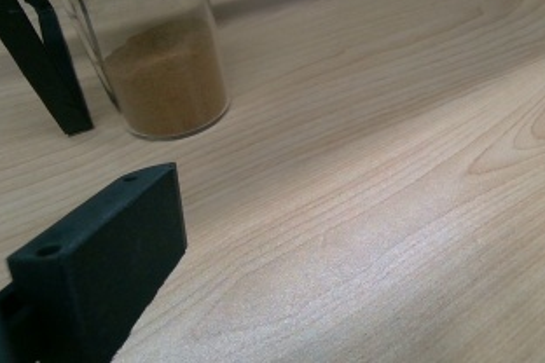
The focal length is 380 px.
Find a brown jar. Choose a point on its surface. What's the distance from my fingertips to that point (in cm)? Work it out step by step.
Where the fingertips would meet: at (362, 175), depth ≈ 11.2 cm
Brown jar: at (165, 56), depth ≈ 13.7 cm
Forward = object depth - fingertip depth = 13.7 - 11.2 = 2.5 cm
Right of the fingertips ≈ -6.9 cm
Down from the fingertips ≈ -4.2 cm
Distance = √(forward² + right² + down²) = √(2.5² + (-6.9)² + (-4.2)²) = 8.5 cm
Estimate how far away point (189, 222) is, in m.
0.123
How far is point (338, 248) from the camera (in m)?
0.115
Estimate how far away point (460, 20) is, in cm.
24.0
